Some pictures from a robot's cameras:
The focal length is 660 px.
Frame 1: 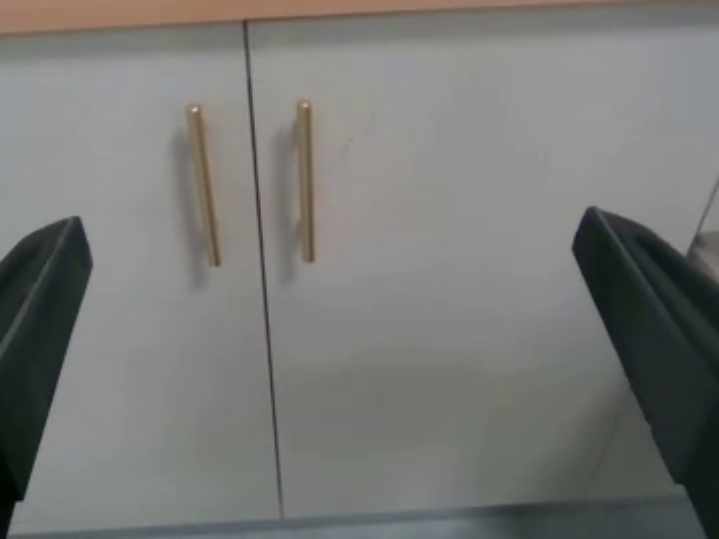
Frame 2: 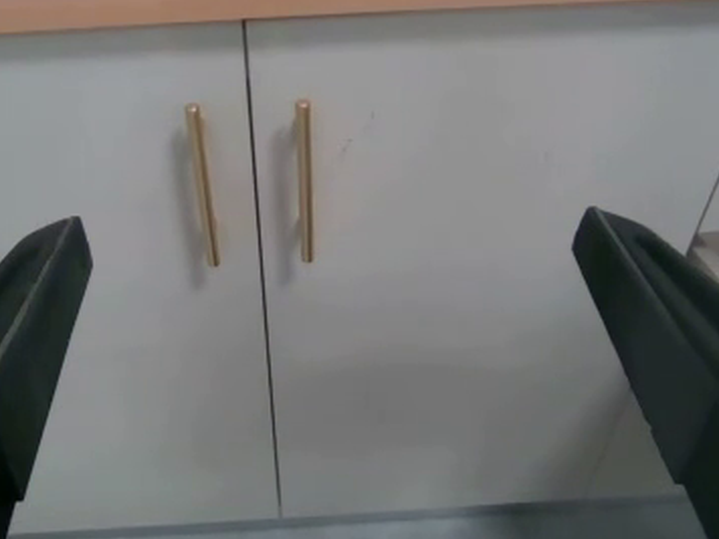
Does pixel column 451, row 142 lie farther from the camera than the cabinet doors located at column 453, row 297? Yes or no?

No

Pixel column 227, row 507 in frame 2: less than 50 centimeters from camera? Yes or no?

No

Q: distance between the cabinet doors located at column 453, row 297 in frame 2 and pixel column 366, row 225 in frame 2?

12.8 centimeters

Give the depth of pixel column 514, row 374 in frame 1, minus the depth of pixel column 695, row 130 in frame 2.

16.6 centimeters

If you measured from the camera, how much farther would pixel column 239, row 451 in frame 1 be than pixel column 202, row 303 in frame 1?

14.7 centimeters

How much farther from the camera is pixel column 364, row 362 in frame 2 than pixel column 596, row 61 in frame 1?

17.2 centimeters

